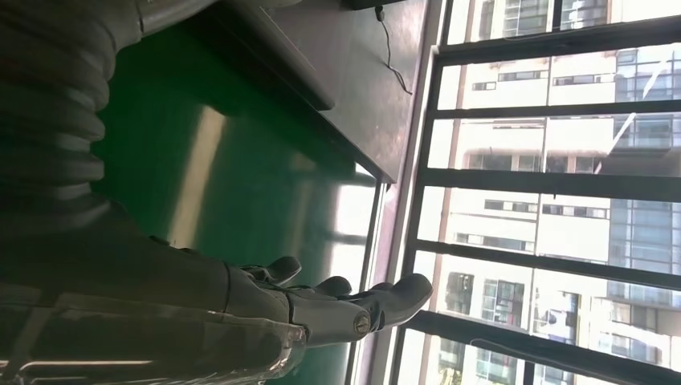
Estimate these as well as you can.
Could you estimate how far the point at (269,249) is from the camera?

About 48.8 centimeters

